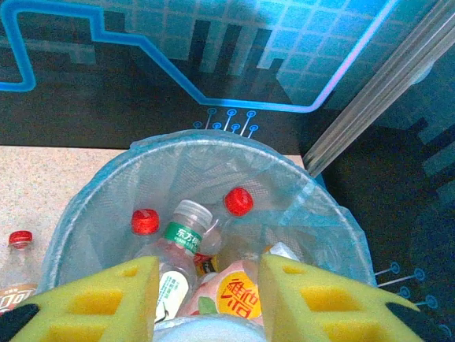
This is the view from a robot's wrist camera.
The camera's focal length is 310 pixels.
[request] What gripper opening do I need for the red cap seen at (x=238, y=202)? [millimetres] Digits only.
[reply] 30
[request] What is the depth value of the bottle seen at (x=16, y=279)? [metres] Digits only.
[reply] 0.422
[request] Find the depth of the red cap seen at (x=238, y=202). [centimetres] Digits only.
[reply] 34.2
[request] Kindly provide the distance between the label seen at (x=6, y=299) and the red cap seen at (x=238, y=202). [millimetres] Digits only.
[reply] 319
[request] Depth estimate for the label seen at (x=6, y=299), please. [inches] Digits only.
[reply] 15.2
